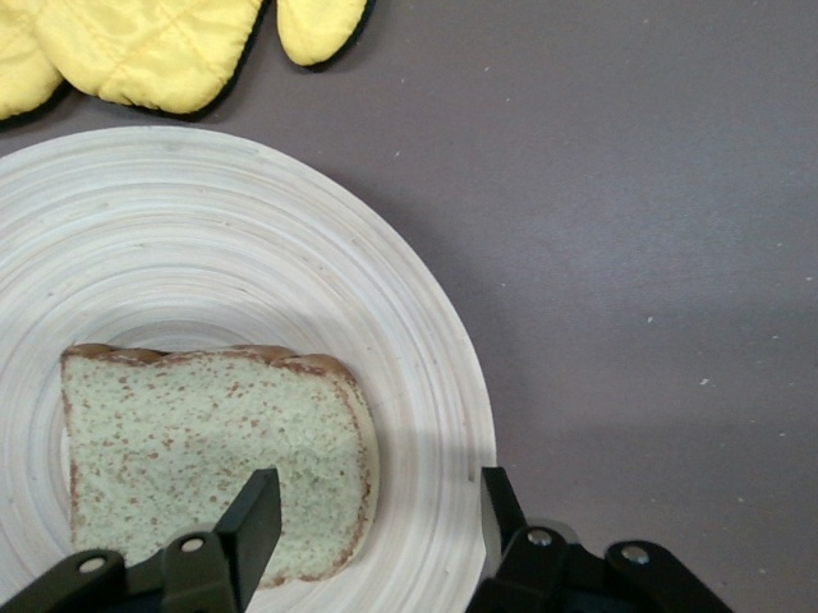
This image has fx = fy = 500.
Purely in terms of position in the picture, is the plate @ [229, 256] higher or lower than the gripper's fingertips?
Higher
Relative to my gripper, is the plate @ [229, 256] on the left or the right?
left
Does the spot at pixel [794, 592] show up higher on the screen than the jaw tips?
No
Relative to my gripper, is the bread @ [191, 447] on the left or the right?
left
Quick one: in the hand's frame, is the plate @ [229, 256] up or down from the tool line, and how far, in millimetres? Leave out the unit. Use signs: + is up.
76
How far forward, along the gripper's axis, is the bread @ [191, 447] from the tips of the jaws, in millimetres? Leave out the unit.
62
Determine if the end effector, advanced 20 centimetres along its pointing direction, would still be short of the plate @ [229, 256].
No
